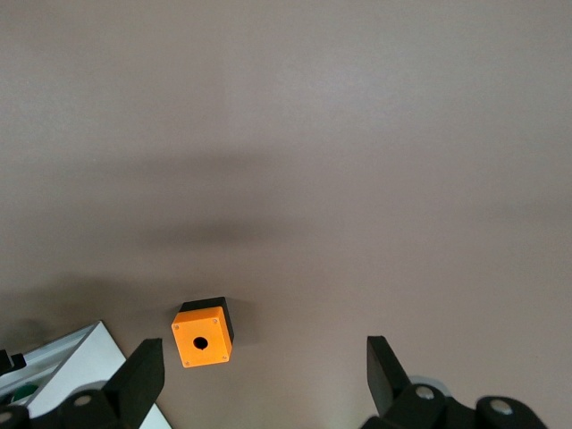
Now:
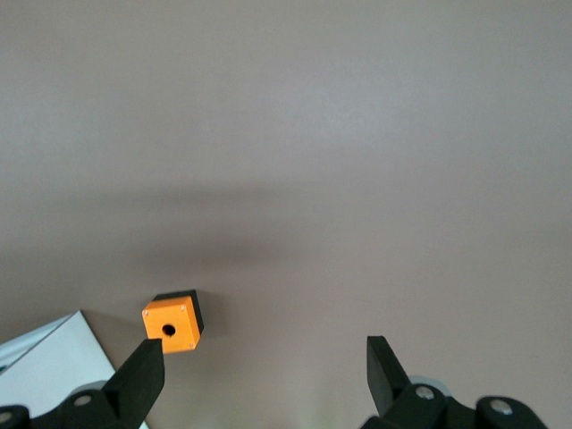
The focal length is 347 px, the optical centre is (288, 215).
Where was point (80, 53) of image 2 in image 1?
[93, 41]
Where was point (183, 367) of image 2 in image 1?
[212, 375]
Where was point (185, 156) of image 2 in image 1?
[212, 156]
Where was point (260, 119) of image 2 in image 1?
[295, 114]
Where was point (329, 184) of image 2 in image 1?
[369, 185]
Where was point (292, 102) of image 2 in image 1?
[331, 95]
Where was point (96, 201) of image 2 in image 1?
[116, 206]
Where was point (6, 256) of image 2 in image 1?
[21, 266]
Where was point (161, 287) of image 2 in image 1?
[187, 294]
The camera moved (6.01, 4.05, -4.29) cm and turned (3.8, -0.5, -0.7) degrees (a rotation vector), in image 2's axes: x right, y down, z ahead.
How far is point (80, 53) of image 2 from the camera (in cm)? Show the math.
Same point in image 1: (93, 41)
Lens distortion: small
Without the rotation = (93, 41) rotated by (-3.8, 0.5, 0.7) degrees = (105, 67)
Shift in x = 105 − 80 = 25 px
Pixels from centre = 105 − 288 = -183 px
Depth = (focal length × move right − pixels from centre × move ahead) / shift = (347 × 6.01 − (-183) × (-4.29)) / 25 = (2085.47 − 785.07) / 25 = 1300.4 / 25 = 52.0 cm
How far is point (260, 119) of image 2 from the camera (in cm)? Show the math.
Same point in image 1: (295, 114)
Lens distortion: small
Without the rotation = (295, 114) rotated by (-3.8, 0.5, 0.7) degrees = (299, 139)
Shift in x = 299 − 260 = 39 px
Pixels from centre = 299 − 288 = 11 px
Depth = (focal length × move right − pixels from centre × move ahead) / shift = (347 × 6.01 − 11 × (-4.29)) / 39 = (2085.47 − (-47.19)) / 39 = 2132.66 / 39 = 54.7 cm
